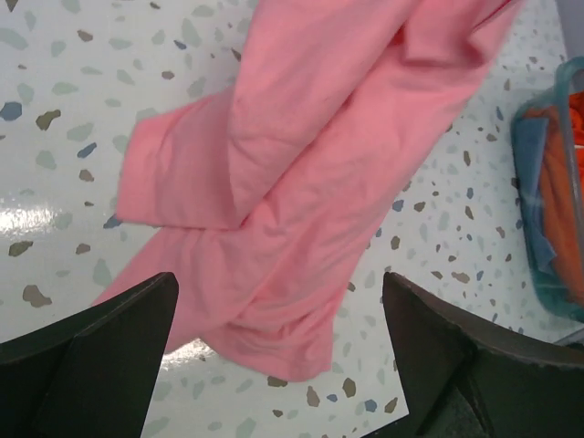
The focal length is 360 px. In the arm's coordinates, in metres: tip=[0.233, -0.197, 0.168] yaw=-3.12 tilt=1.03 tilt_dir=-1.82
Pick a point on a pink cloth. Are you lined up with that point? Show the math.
Pink cloth: at (270, 180)
Spot straight below the gripper: (212, 274)
Gap right in the image ≈ 0.036 m
Gap up in the image ≈ 0.071 m
Image right, in the arm's axes = (cos(yaw), sin(yaw)) = (cos(-3.12), sin(-3.12)) = (-1.000, -0.022)
Image up, in the arm's axes = (-sin(yaw), cos(yaw)) = (0.022, -1.000)
Move = gap right · image right + gap up · image up = 0.036 · (-1.000, -0.022) + 0.071 · (0.022, -1.000) = (-0.034, -0.072) m
Goal = tip + move = (0.233, -0.197) + (-0.034, -0.072) = (0.199, -0.269) m
Length of the move = √((-0.034)² + (-0.072)²) = 0.080 m
Lined up (within 0.02 m)? 0.080 ≥ 0.02, so no
